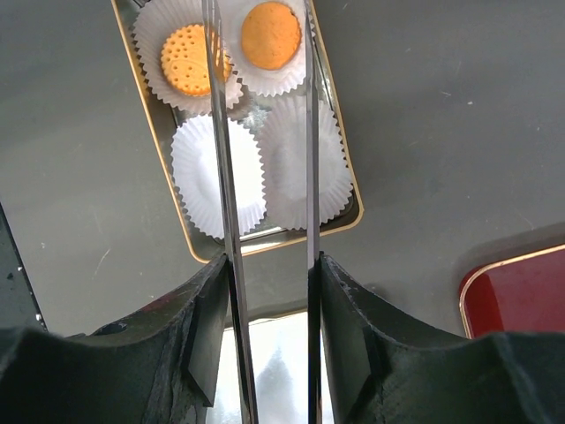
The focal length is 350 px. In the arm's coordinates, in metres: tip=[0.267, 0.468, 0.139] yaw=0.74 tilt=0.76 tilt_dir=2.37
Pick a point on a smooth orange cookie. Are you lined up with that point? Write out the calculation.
Smooth orange cookie: at (271, 35)
Spot straight below the gripper: (281, 227)
Gap right in the picture ≈ -0.009 m
Gap up in the picture ≈ 0.131 m
Picture right, in the arm's axes = (cos(yaw), sin(yaw)) = (cos(0.74), sin(0.74)) = (0.738, 0.674)
Picture up, in the arm's axes = (-sin(yaw), cos(yaw)) = (-0.674, 0.738)
Move = gap right · picture right + gap up · picture up = -0.009 · (0.738, 0.674) + 0.131 · (-0.674, 0.738) = (-0.095, 0.091) m
New position = tip + move = (0.267, 0.468) + (-0.095, 0.091) = (0.172, 0.559) m
Length of the move = √((-0.095)² + 0.091²) = 0.132 m
Lined up (within 0.02 m)? 0.132 ≥ 0.02, so no
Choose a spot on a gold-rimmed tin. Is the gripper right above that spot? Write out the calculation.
Gold-rimmed tin: at (166, 147)
Spot straight below the gripper: (281, 227)
Gap right in the picture ≈ -0.075 m
Gap up in the picture ≈ 0.054 m
Picture right, in the arm's axes = (cos(yaw), sin(yaw)) = (cos(0.74), sin(0.74)) = (0.738, 0.674)
Picture up, in the arm's axes = (-sin(yaw), cos(yaw)) = (-0.674, 0.738)
Move = gap right · picture right + gap up · picture up = -0.075 · (0.738, 0.674) + 0.054 · (-0.674, 0.738) = (-0.092, -0.011) m
New position = tip + move = (0.267, 0.468) + (-0.092, -0.011) = (0.175, 0.457) m
Length of the move = √((-0.092)² + (-0.011)²) = 0.093 m
Lined up (within 0.02 m)? 0.093 ≥ 0.02, so no
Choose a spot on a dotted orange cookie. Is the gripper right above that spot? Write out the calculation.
Dotted orange cookie: at (184, 60)
Spot straight below the gripper: (281, 227)
Gap right in the picture ≈ -0.070 m
Gap up in the picture ≈ 0.115 m
Picture right, in the arm's axes = (cos(yaw), sin(yaw)) = (cos(0.74), sin(0.74)) = (0.738, 0.674)
Picture up, in the arm's axes = (-sin(yaw), cos(yaw)) = (-0.674, 0.738)
Move = gap right · picture right + gap up · picture up = -0.070 · (0.738, 0.674) + 0.115 · (-0.674, 0.738) = (-0.129, 0.038) m
New position = tip + move = (0.267, 0.468) + (-0.129, 0.038) = (0.138, 0.506) m
Length of the move = √((-0.129)² + 0.038²) = 0.134 m
Lined up (within 0.02 m)? 0.134 ≥ 0.02, so no
